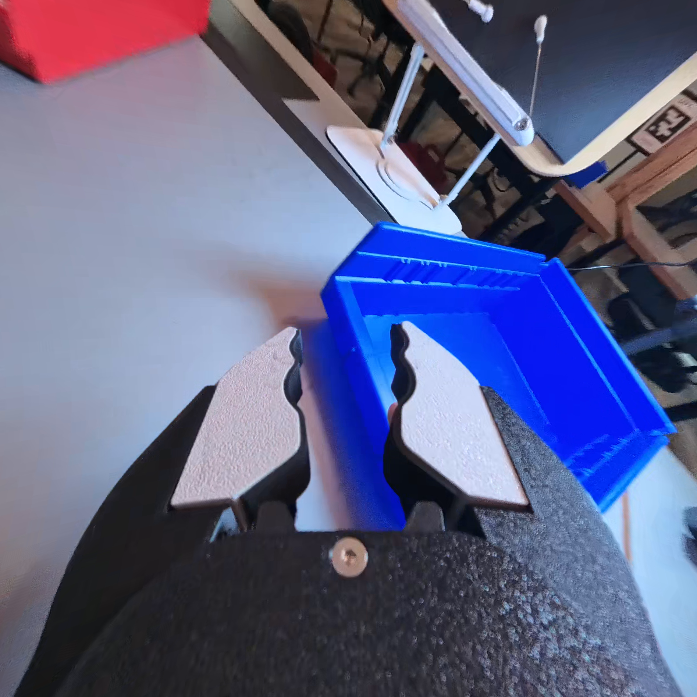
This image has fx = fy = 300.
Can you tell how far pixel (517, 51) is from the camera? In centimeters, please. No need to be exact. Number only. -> 30
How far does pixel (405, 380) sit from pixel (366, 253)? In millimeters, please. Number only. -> 148
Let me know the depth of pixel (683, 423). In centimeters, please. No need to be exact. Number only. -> 265
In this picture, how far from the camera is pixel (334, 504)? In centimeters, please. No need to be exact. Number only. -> 21
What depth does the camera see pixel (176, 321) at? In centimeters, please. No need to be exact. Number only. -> 21
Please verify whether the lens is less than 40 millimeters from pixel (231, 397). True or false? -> False.
